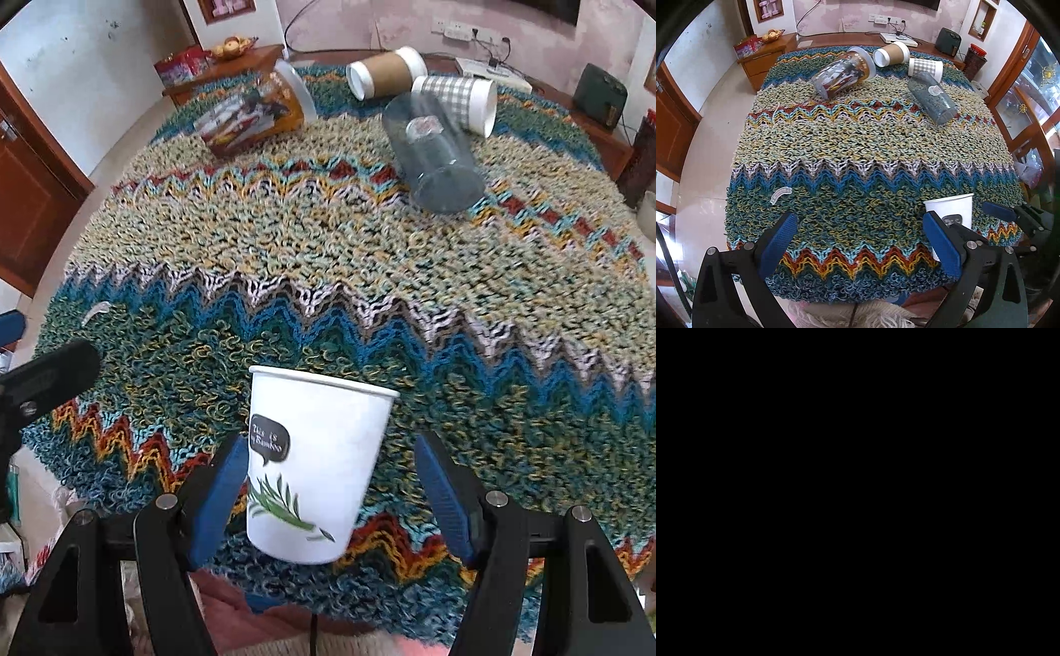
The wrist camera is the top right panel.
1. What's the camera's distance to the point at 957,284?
4.1 cm.
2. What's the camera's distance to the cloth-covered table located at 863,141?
25.6 cm.
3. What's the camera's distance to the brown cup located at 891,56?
31.4 cm.
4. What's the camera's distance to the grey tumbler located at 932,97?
24.5 cm.
